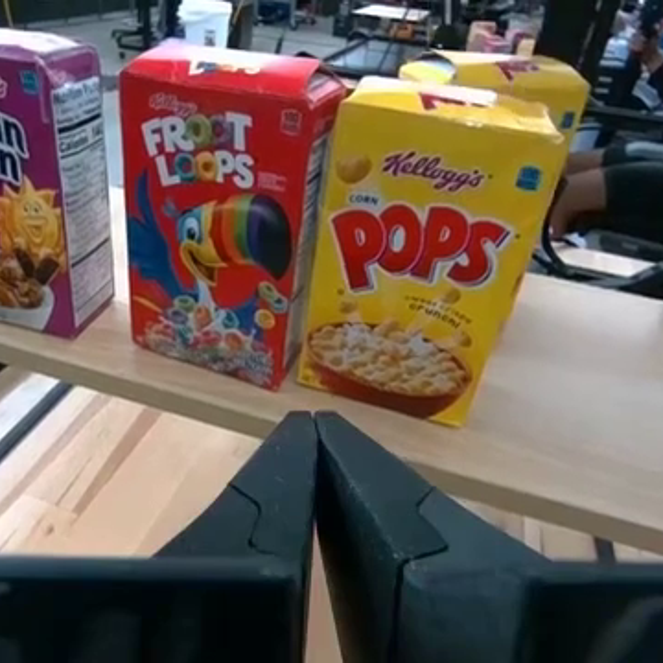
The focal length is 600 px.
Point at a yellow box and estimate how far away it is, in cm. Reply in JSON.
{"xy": [441, 183], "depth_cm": 20.0}
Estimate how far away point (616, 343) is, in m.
0.32
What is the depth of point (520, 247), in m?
0.20
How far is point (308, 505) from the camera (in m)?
0.07
